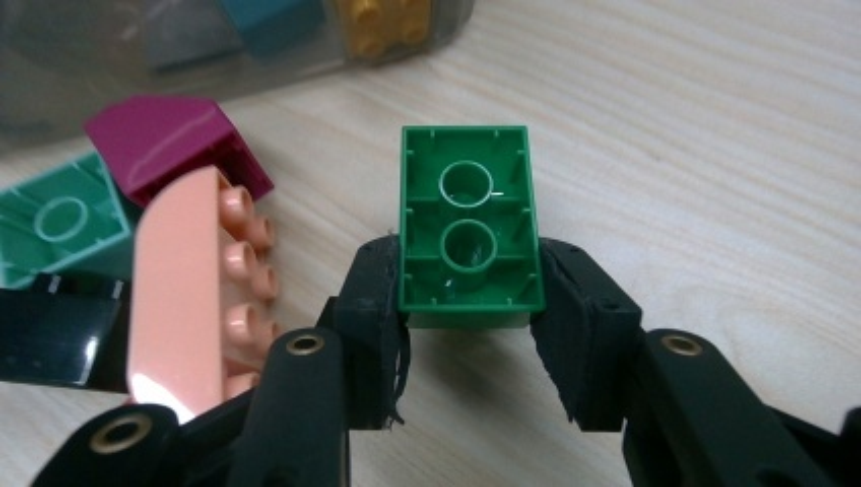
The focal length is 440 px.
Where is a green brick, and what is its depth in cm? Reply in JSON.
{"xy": [468, 216], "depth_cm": 9.6}
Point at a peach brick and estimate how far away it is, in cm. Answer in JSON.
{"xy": [191, 285], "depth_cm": 9.8}
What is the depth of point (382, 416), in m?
0.074
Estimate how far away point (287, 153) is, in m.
0.150
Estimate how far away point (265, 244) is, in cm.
12.8
